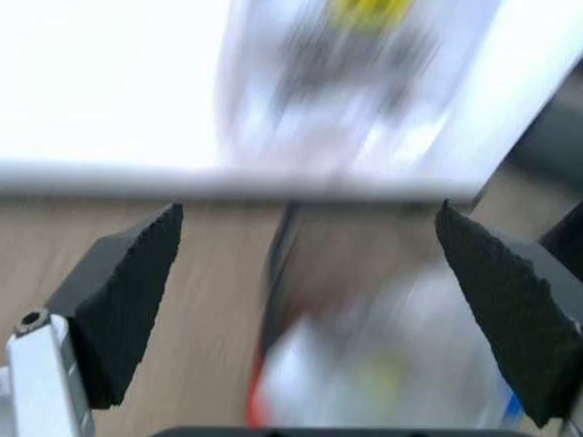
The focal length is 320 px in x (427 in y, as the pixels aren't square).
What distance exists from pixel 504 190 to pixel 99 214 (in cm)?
91.8

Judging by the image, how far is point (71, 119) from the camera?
1.511ft

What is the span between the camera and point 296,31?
1.410ft

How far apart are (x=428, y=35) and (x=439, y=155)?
0.316m

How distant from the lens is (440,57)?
48.9 centimetres

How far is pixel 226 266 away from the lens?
0.551m

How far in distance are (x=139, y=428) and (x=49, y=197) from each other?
12.65 inches

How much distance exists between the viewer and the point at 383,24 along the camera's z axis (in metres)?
0.461

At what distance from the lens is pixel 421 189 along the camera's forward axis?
759mm

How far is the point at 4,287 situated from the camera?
443 millimetres

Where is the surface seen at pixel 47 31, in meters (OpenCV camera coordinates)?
(-0.310, -0.178, 0.397)

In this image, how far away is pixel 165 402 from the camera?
43.4cm

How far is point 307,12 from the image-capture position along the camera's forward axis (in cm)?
42.6

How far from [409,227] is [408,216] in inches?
0.92

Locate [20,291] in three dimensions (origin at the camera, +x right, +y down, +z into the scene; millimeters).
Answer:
(-387, 78, 447)

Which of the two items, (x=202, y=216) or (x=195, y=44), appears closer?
(x=195, y=44)

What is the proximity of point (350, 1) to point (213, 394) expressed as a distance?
447 mm

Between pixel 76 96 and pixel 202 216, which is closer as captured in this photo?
pixel 76 96

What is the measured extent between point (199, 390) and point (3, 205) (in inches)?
15.16

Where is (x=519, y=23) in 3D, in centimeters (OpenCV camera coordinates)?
(38.8, -24.9, 55.6)
